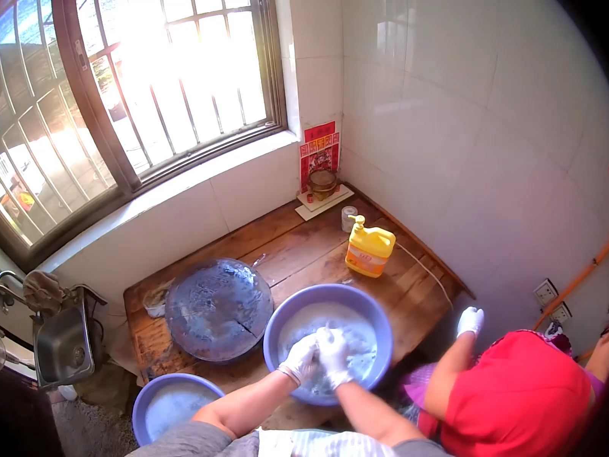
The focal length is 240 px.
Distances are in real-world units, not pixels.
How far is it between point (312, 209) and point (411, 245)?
47.3cm

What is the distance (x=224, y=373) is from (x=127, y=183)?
0.761 metres

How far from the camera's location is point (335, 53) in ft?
2.359

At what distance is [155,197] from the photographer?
72.4 centimetres

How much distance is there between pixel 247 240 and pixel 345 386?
0.715m

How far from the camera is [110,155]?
568 mm

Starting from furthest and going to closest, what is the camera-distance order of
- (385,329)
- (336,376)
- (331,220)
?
1. (331,220)
2. (385,329)
3. (336,376)

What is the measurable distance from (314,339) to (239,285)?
0.350 metres

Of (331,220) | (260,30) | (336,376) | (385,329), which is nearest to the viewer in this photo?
(336,376)

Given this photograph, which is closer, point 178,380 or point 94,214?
point 178,380

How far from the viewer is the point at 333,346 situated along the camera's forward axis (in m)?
0.492

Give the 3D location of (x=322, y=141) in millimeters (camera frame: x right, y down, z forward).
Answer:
(84, -390, 1006)

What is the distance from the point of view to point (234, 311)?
0.703m

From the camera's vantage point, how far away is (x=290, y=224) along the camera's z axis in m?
1.036

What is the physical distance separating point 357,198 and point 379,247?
1.563ft

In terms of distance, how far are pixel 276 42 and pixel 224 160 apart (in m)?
0.514

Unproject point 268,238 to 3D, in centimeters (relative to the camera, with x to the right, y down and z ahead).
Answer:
(-15.4, 4.1, 98.4)

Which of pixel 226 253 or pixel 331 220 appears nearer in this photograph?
pixel 226 253

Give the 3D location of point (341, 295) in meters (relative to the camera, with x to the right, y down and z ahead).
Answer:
(0.111, 0.193, 0.661)

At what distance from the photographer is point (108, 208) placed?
0.662m

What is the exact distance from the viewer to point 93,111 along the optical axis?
43.4 centimetres

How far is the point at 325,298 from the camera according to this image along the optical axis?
665 mm

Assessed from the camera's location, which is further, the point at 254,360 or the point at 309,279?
the point at 309,279
